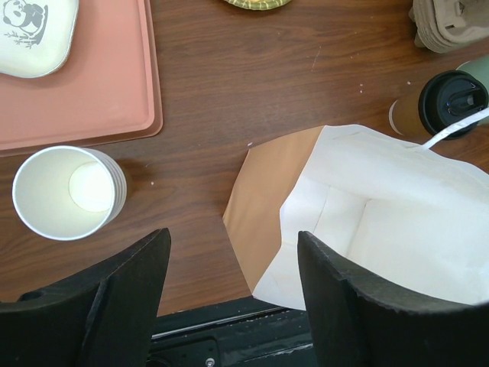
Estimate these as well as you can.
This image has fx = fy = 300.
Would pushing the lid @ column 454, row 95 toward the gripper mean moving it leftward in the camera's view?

Yes

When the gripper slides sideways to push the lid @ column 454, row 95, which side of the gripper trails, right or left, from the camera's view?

Left

